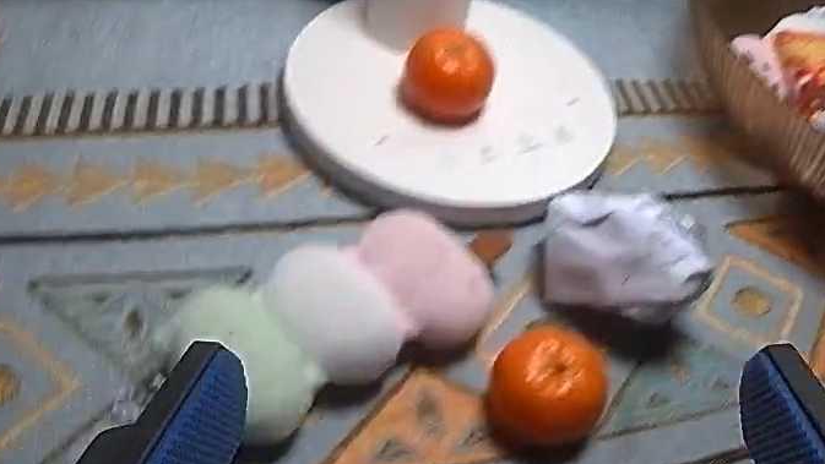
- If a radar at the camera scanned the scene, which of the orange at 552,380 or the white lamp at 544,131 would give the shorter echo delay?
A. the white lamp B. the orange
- B
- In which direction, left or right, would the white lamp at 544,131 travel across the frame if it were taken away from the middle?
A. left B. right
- B
